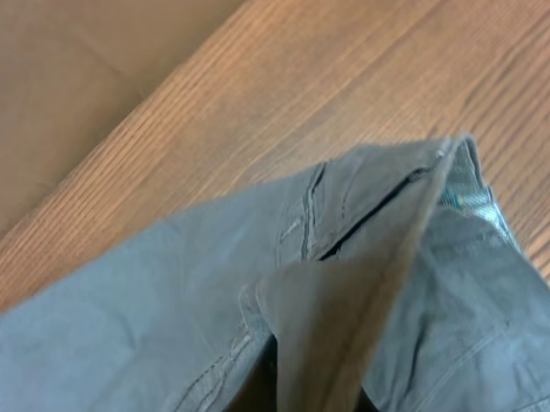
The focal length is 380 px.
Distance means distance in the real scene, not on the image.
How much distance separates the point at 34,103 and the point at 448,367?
1.385ft

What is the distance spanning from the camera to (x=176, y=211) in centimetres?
35.5

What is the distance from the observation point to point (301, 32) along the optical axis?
1.306ft

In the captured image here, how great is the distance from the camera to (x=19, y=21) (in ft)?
1.048

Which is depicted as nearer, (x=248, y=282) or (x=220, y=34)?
(x=248, y=282)

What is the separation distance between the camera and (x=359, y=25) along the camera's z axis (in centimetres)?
38.0

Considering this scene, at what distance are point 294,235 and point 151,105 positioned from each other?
0.779 feet

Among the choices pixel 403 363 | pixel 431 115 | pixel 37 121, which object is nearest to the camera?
pixel 403 363

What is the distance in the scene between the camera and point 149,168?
1.336ft

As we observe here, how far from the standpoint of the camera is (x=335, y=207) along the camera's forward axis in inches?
12.10

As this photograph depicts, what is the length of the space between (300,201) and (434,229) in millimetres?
110

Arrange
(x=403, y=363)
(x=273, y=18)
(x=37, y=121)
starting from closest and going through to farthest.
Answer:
(x=403, y=363), (x=37, y=121), (x=273, y=18)

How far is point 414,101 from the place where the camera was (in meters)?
0.342

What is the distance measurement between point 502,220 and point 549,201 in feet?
0.130

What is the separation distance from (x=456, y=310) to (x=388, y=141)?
0.508ft

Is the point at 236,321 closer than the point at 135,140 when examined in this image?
Yes

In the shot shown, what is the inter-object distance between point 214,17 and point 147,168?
0.186 metres

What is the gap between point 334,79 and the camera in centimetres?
37.2

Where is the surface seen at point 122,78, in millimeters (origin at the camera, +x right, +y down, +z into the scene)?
(-159, -135, 414)

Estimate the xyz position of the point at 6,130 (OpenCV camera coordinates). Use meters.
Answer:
(-0.246, -0.069, 0.369)

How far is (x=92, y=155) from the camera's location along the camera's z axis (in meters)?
0.435

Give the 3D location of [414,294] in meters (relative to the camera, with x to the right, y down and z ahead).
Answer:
(0.107, 0.068, 0.284)

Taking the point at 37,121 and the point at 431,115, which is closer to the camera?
the point at 431,115
